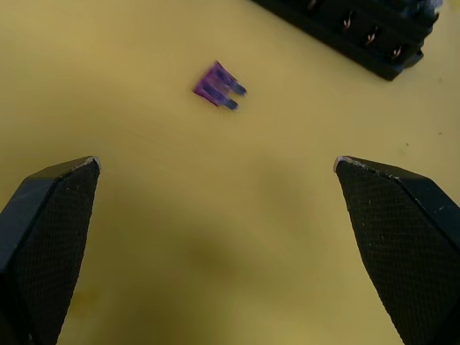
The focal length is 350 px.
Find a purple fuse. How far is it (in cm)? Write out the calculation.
Pixel: (218, 84)
Opposite edges: (204, 75), (237, 104)
Size in the image = sqrt((237 - 204)^2 + (104 - 75)^2) = 44 px
True size: about 1.9 cm
Depth = focal length * true size / size in the image = 350 * 1.9 / 44 = 15.1 cm
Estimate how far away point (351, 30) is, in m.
0.18
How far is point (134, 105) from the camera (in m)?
0.13
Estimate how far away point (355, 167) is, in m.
0.09
